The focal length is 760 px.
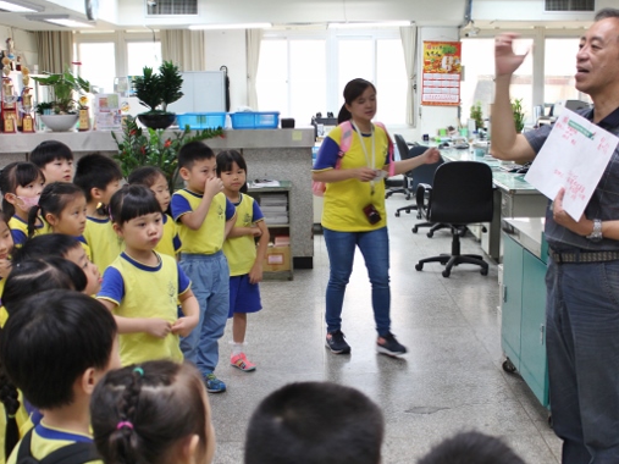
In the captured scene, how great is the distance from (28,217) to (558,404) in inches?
81.7

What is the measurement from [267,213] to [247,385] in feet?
8.22

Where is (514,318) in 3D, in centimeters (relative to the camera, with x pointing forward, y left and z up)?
(368, -100, -42)

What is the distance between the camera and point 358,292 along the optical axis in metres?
5.74

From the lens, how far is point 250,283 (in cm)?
393

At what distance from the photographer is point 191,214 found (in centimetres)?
342

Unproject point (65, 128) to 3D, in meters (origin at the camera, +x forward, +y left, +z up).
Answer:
(5.91, 1.89, 0.80)

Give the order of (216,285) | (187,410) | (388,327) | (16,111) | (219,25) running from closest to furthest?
(187,410), (216,285), (388,327), (16,111), (219,25)

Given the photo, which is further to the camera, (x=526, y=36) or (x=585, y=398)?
(x=526, y=36)

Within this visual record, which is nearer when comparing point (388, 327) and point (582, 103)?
point (388, 327)

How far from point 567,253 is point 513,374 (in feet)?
5.98

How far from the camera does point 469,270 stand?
6.36 metres

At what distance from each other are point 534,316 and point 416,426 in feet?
2.35

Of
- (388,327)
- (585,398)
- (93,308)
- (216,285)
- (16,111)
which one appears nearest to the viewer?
(93,308)

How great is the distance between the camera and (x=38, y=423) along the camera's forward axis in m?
1.52

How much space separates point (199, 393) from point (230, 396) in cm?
239

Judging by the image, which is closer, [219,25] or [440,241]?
[440,241]

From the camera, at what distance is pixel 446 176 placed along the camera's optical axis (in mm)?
6000

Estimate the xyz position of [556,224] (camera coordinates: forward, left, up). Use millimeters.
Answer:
(2233, -731, 24)

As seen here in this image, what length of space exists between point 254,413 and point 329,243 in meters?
2.88

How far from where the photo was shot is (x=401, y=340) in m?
4.51

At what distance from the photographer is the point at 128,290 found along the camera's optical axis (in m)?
2.47

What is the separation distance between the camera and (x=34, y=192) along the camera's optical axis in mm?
3360
